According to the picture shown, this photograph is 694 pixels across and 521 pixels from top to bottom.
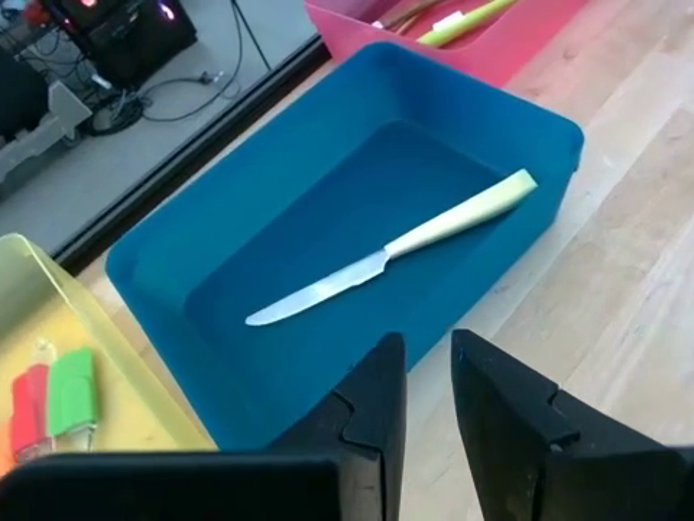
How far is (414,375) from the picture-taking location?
0.908 feet

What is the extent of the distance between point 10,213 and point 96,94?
2.132 ft

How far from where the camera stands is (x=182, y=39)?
232.8 cm

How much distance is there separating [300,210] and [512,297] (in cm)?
17.6

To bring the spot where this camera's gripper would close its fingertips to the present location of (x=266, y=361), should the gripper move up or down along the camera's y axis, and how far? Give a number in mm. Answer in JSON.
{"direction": "down", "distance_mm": 45}

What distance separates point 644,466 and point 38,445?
381mm

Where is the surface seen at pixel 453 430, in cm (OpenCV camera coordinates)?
(5.9, 9.4, 25.3)

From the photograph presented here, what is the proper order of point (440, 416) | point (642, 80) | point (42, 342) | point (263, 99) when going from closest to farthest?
point (440, 416) < point (642, 80) < point (42, 342) < point (263, 99)

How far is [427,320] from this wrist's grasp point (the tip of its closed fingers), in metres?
0.15

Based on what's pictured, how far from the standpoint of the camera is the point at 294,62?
17.99 inches

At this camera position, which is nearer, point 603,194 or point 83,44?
point 603,194

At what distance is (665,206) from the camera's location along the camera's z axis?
284 millimetres

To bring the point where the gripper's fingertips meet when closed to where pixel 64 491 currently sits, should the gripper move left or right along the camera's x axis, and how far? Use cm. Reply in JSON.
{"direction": "left", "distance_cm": 4.0}

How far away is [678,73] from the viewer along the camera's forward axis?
33.7 centimetres

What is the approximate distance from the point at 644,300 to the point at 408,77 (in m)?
0.23

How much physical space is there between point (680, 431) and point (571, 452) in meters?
0.23

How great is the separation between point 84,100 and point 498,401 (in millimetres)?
2583

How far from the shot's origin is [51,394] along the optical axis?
338 millimetres

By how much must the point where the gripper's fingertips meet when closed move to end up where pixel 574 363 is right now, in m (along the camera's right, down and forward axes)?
(0.109, 0.038, 0.144)

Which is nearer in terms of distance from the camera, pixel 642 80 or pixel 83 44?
pixel 642 80

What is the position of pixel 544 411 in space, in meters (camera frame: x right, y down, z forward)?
(0.028, 0.022, 0.065)

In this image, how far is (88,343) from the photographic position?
366 mm

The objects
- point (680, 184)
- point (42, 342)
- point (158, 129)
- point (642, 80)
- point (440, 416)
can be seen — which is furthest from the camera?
point (158, 129)

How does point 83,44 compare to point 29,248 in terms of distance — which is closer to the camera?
point 29,248

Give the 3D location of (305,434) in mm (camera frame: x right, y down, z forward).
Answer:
(-5, 23, 62)

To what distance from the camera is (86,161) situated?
205.6 centimetres

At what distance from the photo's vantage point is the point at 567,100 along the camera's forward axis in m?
0.35
